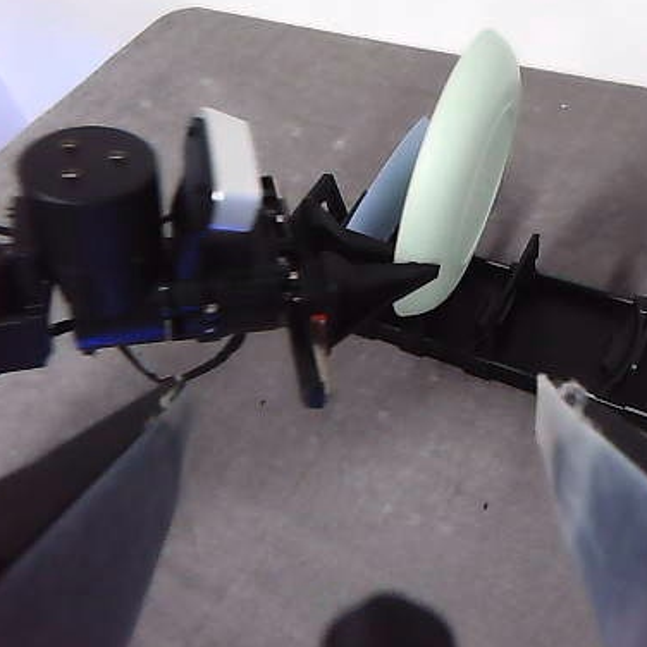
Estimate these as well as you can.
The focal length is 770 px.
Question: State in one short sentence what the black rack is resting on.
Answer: The black rack is resting on a grey surface.

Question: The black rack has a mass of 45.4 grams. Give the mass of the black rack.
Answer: 45.4 grams

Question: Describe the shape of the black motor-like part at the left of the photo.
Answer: It is a cylinder with a flat, round top.

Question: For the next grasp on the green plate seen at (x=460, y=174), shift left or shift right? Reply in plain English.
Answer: Pretty sure it's right.

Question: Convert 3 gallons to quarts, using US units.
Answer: 12 quarts

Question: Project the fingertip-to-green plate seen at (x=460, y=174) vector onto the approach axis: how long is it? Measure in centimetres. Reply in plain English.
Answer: 34.0 cm in the pointing direction.

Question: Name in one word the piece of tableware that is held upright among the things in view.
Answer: Plate

